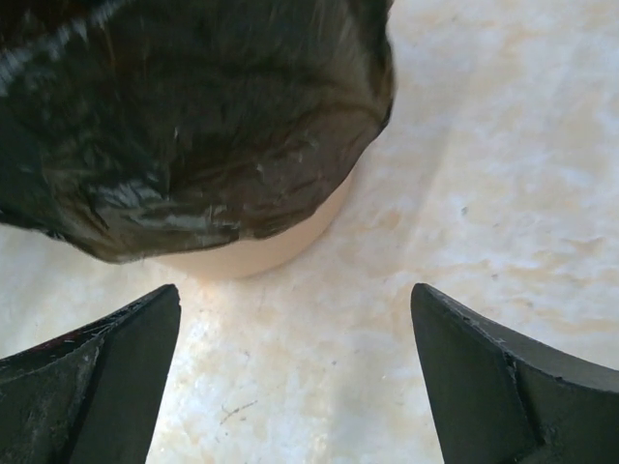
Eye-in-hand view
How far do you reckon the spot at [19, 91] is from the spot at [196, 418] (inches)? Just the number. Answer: 10
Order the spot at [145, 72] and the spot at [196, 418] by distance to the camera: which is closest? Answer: spot at [145, 72]
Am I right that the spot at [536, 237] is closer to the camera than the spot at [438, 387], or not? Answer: No.
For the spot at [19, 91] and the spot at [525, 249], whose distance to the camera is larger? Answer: spot at [525, 249]
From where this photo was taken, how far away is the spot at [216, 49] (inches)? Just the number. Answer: 6
